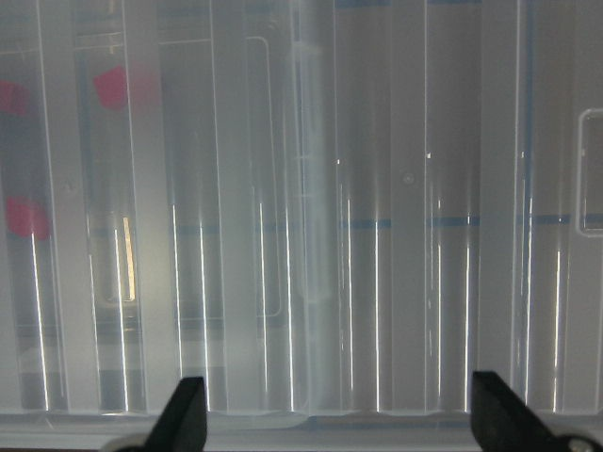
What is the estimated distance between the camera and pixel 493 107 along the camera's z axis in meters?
0.30

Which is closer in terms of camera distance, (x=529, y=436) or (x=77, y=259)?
(x=529, y=436)

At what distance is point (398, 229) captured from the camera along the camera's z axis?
31.5cm

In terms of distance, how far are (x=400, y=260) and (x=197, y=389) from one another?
0.21m

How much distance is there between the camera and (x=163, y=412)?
0.12m

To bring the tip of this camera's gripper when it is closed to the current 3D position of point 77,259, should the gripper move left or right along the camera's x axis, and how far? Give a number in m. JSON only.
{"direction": "left", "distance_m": 0.181}

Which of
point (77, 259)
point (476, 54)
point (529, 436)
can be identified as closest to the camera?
point (529, 436)

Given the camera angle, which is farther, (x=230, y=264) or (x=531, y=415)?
(x=230, y=264)

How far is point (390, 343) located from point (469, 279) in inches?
2.91

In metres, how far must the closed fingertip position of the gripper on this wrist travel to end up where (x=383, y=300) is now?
0.17

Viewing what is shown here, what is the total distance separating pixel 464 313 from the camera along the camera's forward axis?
0.32 meters

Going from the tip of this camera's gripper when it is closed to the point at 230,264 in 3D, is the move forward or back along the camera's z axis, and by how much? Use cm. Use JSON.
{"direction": "forward", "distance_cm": 16.5}

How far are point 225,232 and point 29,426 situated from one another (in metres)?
0.21

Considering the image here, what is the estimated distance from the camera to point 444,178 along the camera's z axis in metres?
0.31

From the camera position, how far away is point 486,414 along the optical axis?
0.13 m

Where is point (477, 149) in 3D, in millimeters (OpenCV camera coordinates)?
(121, -54, 306)

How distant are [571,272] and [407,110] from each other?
16.2 cm

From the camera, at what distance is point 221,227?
323 millimetres

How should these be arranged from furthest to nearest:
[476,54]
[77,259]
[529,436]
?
[77,259]
[476,54]
[529,436]

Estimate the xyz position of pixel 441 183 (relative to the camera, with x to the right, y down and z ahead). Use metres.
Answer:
(0.097, -0.030, 0.310)

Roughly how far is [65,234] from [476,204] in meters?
0.30

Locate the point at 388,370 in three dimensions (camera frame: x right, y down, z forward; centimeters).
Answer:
(6.4, 10.8, 32.7)

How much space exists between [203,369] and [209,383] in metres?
0.01

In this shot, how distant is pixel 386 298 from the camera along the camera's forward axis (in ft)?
1.05

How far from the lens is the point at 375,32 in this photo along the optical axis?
30.4 cm

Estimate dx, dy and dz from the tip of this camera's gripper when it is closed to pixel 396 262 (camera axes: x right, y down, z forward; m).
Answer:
(0.055, -0.031, 0.158)
